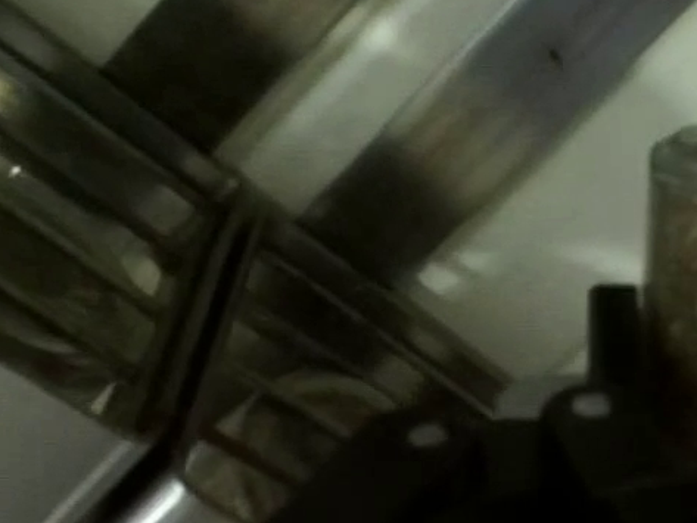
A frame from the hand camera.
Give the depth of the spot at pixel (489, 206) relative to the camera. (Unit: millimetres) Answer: About 217 mm.
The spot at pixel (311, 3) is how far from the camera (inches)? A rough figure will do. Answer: Its depth is about 8 in.
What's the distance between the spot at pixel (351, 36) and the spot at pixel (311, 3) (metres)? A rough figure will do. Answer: About 0.01 m, straight-line.
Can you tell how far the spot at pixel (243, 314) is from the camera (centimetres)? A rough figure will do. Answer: Roughly 19 cm.
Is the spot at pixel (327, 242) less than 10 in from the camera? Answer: Yes
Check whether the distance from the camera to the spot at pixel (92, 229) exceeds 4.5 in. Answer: Yes
